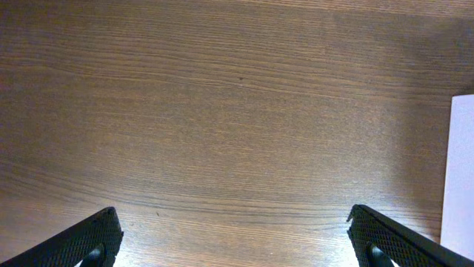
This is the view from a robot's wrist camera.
Prompt: How far must the fingertips go to be at the container at (461,170)? [inches] Return JSON.
Response: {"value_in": 13.3}

